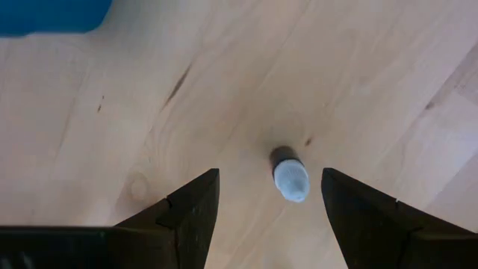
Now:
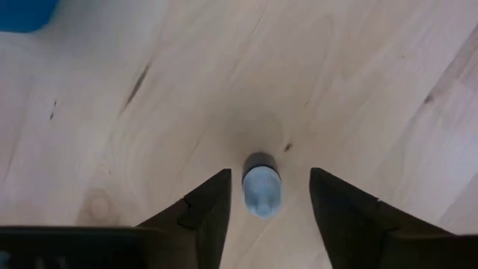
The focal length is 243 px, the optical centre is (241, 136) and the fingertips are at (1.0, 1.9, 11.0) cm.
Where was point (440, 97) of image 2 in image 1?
[439, 104]
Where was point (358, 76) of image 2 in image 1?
[372, 84]
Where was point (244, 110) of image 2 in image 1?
[272, 109]
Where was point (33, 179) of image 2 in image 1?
[80, 164]
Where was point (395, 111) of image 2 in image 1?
[400, 115]
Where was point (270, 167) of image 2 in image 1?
[297, 160]
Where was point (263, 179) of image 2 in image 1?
[292, 170]
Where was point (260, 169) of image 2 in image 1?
[289, 162]
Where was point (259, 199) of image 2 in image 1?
[291, 187]
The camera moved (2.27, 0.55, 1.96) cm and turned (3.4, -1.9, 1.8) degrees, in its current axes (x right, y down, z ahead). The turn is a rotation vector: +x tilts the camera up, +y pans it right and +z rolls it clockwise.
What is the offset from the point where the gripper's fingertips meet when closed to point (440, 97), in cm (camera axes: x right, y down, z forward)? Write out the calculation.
Match in image 1: (439, 104)
Lens distortion: small
With the camera's turn undone = (439, 104) rotated by (-3.4, 1.9, -1.8) degrees = (450, 111)
Shift in y = 111 − 97 = 14 px
Pixels from centre = 111 − 136 = -25 px
Depth = (focal length × move down − pixels from centre × move ahead) / shift = (243 × 0.55 − (-25) × 1.96) / 14 = (133.65 − (-49)) / 14 = 182.65 / 14 = 13.0 cm
Right of the camera ≈ 10.8 cm
Down from the camera ≈ -2.2 cm
Offset = (right, down, depth) − fingertips = (10.8, -2.2, 13.0) − (1.0, 1.9, 11.0) = (9.8, -4.1, 2.0) cm
Between the fingers? no
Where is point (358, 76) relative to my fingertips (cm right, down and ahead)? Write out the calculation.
Match in image 1: (372, 84)
Lens distortion: small
With the camera's turn undone = (372, 84) rotated by (-3.4, 1.9, -1.8) degrees = (380, 94)
Shift in x = 380 − 358 = 22 px
Pixels from centre = 380 − 241 = 139 px
Depth = (focal length × move right − pixels from centre × move ahead) / shift = (243 × 2.27 − 139 × 1.96) / 22 = (551.61 − 272.44) / 22 = 279.17 / 22 = 12.7 cm
Right of the camera = (x − centre x) × depth / focal length = (358 − 241) × 12.7 / 243 = 6.1 cm
Down from the camera = (y − centre y) × depth / focal length = (76 − 136) × 12.7 / 243 = -3.1 cm
Offset = (right, down, depth) − fingertips = (6.1, -3.1, 12.7) − (1.0, 1.9, 11.0) = (5.1, -5.0, 1.7) cm
Between the fingers? no
